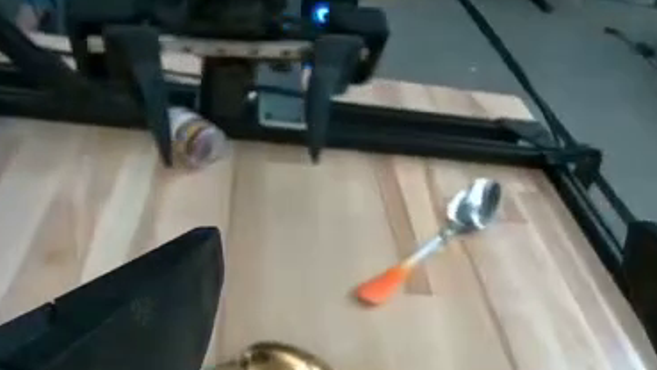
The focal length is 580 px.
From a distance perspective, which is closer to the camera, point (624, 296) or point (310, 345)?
point (310, 345)

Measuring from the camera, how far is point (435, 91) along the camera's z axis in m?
0.783

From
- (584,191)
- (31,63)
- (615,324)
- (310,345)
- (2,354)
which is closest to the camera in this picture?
(2,354)

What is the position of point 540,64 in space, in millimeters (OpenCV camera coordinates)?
(1307, -741, 3449)

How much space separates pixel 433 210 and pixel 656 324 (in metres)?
0.473

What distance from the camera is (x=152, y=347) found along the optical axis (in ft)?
0.275

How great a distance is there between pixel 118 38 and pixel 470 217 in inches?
13.52

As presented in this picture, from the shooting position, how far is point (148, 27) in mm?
328

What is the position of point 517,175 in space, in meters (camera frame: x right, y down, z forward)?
(0.215, -0.011, 0.644)

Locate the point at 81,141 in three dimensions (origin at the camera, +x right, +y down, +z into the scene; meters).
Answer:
(-0.229, -0.041, 0.564)

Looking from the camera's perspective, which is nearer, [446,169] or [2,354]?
[2,354]

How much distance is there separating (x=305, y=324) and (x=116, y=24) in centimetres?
23.7

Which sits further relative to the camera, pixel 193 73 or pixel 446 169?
pixel 193 73

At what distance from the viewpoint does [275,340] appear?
0.413 meters

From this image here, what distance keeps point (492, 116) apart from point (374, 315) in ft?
1.331

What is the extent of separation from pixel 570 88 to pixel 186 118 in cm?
310.5

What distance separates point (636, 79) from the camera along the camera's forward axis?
139.84 inches

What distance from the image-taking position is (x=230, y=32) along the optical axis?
356 millimetres

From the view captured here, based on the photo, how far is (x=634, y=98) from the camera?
3.256 metres

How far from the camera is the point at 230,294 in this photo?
1.444ft

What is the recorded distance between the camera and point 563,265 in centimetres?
52.6

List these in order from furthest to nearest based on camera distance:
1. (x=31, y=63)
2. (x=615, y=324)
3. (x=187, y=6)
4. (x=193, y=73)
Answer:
(x=193, y=73)
(x=31, y=63)
(x=615, y=324)
(x=187, y=6)
